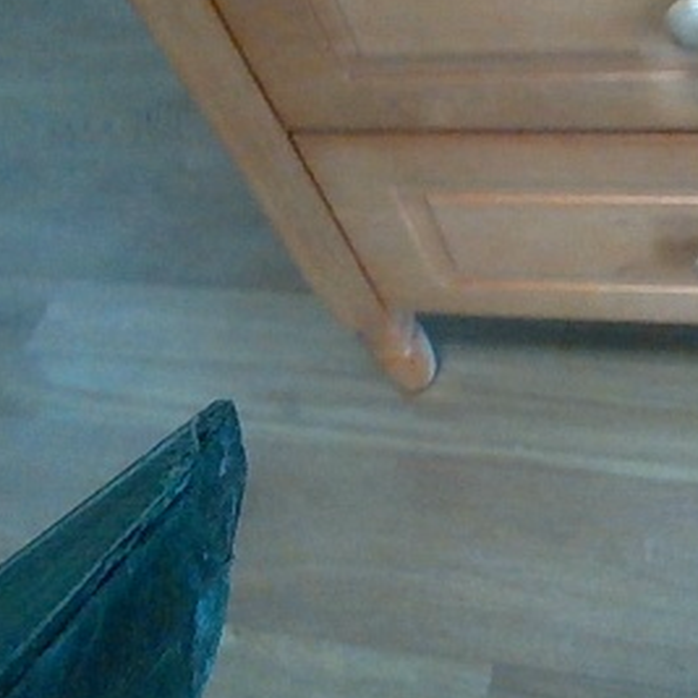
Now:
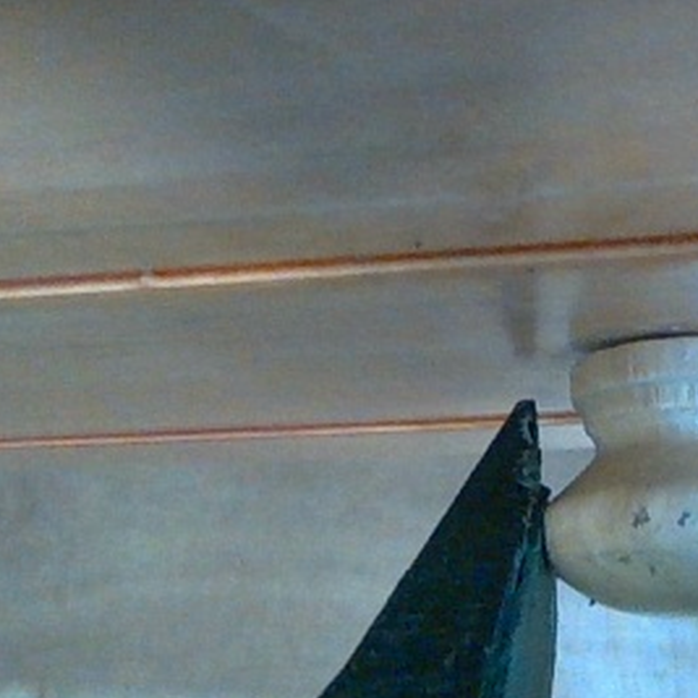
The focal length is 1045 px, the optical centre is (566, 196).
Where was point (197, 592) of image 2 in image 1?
[356, 573]
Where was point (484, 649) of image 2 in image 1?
on the gripper
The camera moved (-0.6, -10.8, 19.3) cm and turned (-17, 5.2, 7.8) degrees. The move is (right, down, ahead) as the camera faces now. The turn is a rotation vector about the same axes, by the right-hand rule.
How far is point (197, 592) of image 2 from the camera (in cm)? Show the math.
In image 1: (356, 573)
Lens distortion: small
Corrected for the turn = (356, 573) rotated by (17, -5.2, -7.8) degrees = (302, 282)
Shift in y = 282 − 592 = -310 px
Pixels from centre = 282 − 196 = 86 px
Depth = (focal length × move down − pixels from centre × move ahead) / shift = (1045 × (-10.8) − 86 × 19.3) / (-310) = (-11286 − 1659.8) / (-310) = -12945.8 / (-310) = 41.8 cm
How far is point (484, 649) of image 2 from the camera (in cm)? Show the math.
In image 1: it moves with the camera, so can't triangulate
Depth ≈ 6.7 cm
